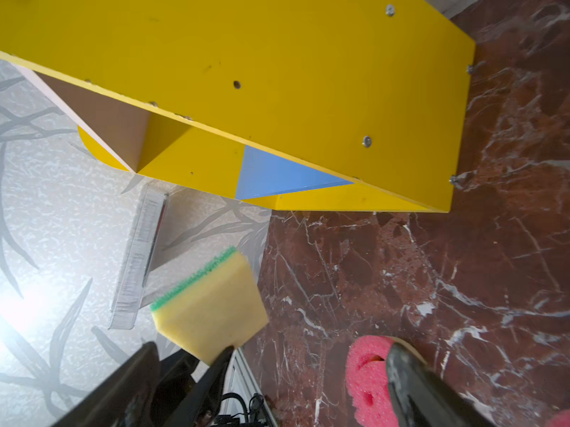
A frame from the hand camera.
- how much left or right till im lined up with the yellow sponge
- 4.1 cm left
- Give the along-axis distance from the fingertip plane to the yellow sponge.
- 6.4 cm
